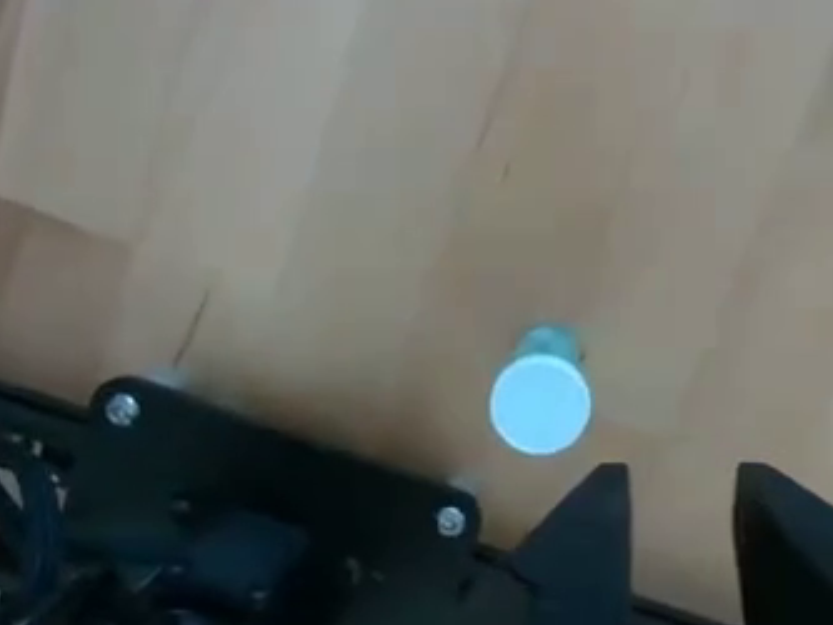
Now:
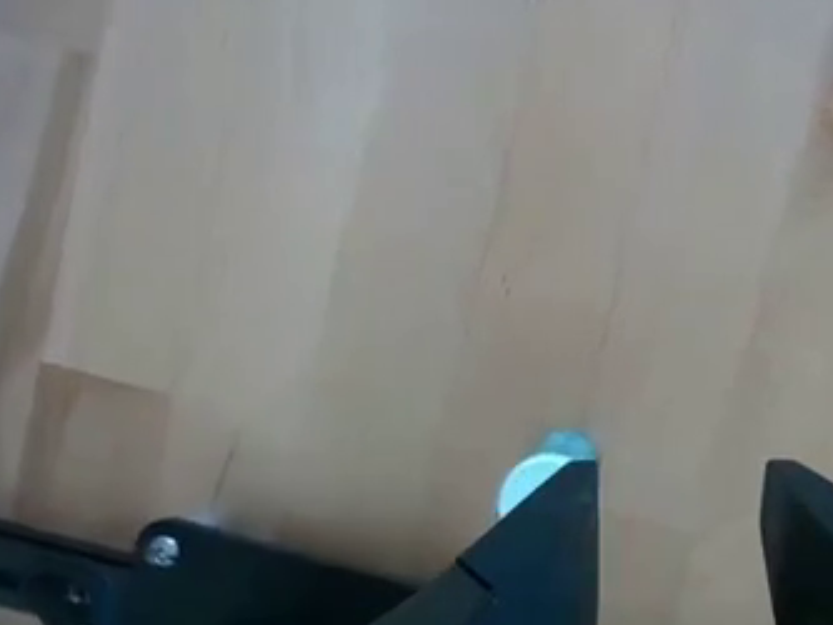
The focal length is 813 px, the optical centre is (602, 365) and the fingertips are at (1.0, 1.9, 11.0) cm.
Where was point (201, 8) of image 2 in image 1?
out of view
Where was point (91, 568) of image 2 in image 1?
[42, 421]
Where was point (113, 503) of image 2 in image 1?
[63, 352]
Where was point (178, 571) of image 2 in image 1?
[138, 432]
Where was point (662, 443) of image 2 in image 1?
[645, 349]
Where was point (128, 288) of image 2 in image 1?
[86, 125]
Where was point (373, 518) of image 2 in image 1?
[346, 396]
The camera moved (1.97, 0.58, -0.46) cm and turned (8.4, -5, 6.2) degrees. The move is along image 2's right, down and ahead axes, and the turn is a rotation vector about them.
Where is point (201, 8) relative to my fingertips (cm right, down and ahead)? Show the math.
Same point in image 1: out of view, so can't triangulate
Depth by eye: about 27.0 cm
Right of the camera: about -13.5 cm
Down from the camera: about -12.0 cm
From the fingertips = (right, down, depth) - fingertips = (-13.5, -12.0, 27.0) - (1.0, 1.9, 11.0) = (-14.5, -13.9, 16.0) cm
Would closing now pinch that exact spot? no
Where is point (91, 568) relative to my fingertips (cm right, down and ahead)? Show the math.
Same point in image 1: (42, 421)
Lens distortion: small
Corrected for the turn = (42, 421) rotated by (-8.4, 5, -6.2) degrees = (143, 592)
Parallax in x = 143 - 91 = 52 px
Pixels from centre = 143 - 602 = -459 px
Depth = (focal length * move right - pixels from centre * move ahead) / parallax = (813 * 1.97 - (-459) * (-0.46)) / 52 = (1601.61 - 211.14) / 52 = 1390.47 / 52 = 26.7 cm
Right of the camera: about -17.0 cm
Down from the camera: about 6.8 cm
From the fingertips = (right, down, depth) - fingertips = (-17.0, 6.8, 26.7) - (1.0, 1.9, 11.0) = (-18.0, 4.9, 15.7) cm
Would closing now pinch that exact spot? no
